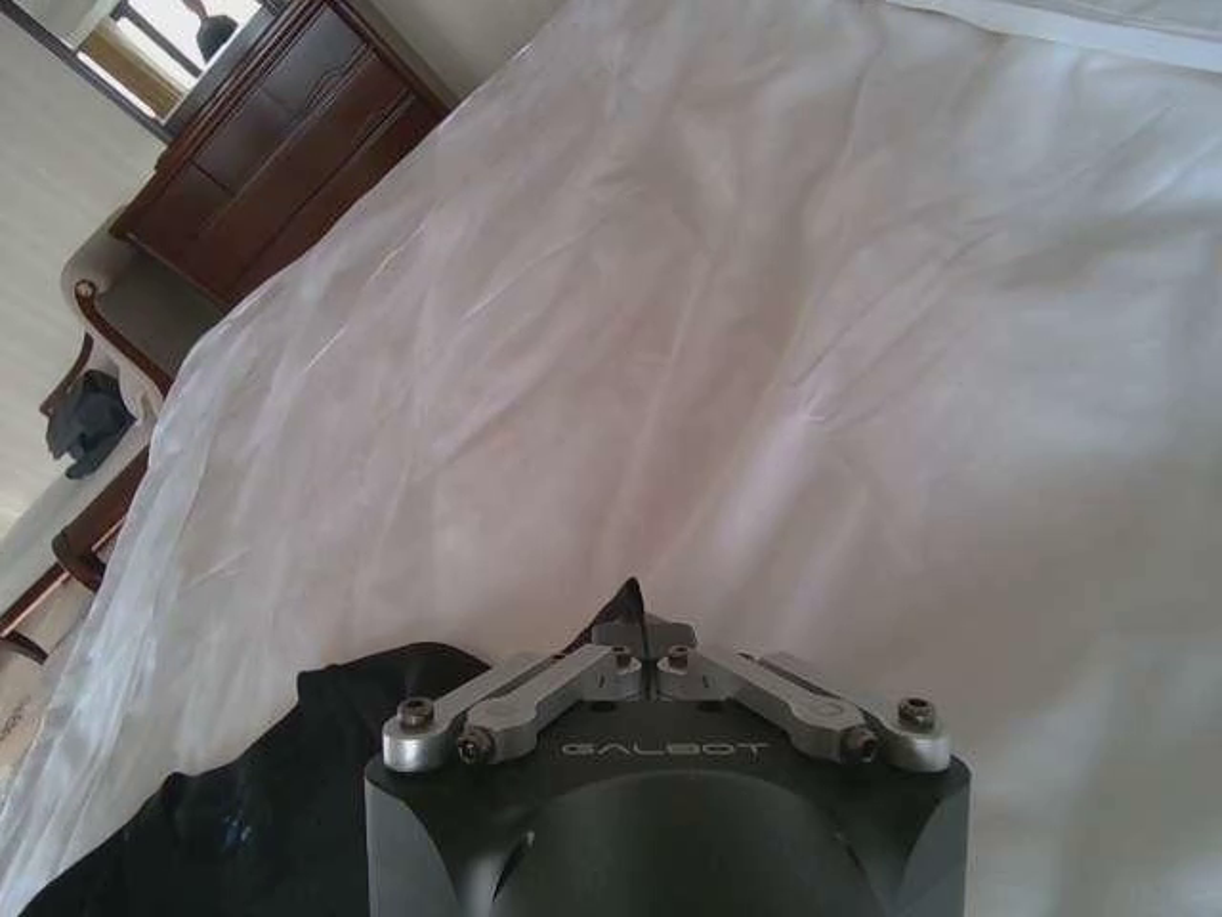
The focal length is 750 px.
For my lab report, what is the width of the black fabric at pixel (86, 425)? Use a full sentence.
The width of the black fabric at pixel (86, 425) is 0.38 m.
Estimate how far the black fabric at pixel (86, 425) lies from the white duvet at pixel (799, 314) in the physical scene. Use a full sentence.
Going straight from the white duvet at pixel (799, 314) to the black fabric at pixel (86, 425) covers 3.34 m.
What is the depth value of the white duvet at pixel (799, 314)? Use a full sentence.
In this image, the depth of the white duvet at pixel (799, 314) is roughly 0.40 m.
